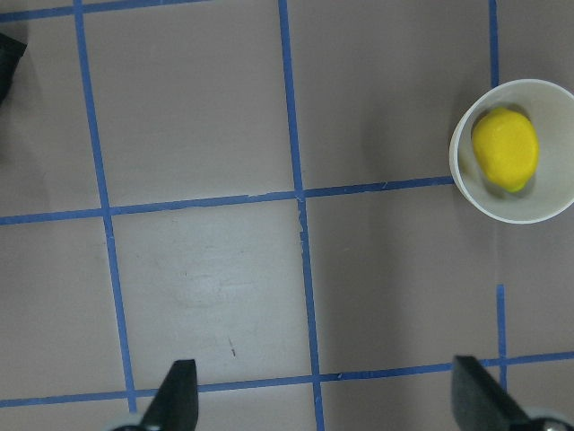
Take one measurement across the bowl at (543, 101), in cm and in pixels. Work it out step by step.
Actual span ~ 14.7 cm
Opposite edges: (511, 81), (511, 223)
Span in the image = 223 - 81 = 142 px
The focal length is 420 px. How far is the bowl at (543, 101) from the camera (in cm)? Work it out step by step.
Distance from the camera = focal length * actual span / span in the image = 420 * 14.7 / 142 = 43.5 cm
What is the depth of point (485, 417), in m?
0.12
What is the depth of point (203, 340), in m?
0.53
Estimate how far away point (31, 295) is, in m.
0.52
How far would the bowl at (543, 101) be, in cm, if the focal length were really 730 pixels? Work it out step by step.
Distance from the camera = focal length * actual span / span in the image = 730 * 14.7 / 142 = 75.6 cm
